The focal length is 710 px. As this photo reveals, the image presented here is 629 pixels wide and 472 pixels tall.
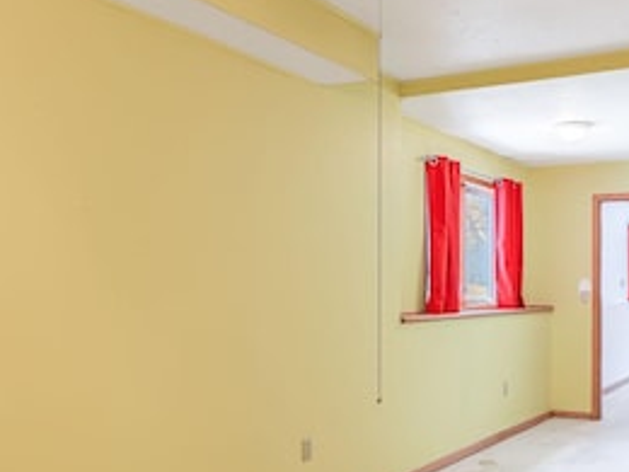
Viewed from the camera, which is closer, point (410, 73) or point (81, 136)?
point (81, 136)

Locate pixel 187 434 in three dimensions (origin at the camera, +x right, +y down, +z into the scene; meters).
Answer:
(-0.49, 0.82, 3.08)

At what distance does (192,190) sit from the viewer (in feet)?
10.3

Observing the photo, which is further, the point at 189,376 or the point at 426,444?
the point at 426,444

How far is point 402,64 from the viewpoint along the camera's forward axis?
3958 millimetres

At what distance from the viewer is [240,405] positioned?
10.9 feet

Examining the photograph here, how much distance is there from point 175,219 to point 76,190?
0.42 metres

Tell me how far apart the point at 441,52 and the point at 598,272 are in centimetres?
305

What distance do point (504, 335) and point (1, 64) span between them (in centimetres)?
396

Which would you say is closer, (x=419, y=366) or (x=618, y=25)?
(x=618, y=25)

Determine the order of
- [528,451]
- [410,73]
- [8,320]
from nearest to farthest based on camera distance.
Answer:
[8,320] → [410,73] → [528,451]

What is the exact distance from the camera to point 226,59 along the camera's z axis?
3.32m

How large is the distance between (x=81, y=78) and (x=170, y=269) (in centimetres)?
75

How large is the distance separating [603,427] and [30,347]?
463 centimetres

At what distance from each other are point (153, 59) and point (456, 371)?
2.86m

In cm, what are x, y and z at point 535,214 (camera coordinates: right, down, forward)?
(200, -20, 622)

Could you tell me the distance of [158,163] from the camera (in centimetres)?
303

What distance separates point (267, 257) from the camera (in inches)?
136

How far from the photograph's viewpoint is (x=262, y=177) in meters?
3.46

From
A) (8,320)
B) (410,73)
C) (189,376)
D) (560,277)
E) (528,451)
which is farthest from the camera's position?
(560,277)

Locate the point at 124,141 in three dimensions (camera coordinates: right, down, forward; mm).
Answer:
(-653, -335, 2914)

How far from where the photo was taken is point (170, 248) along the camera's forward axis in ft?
10.0

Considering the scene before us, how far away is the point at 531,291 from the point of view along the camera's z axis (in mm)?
6218
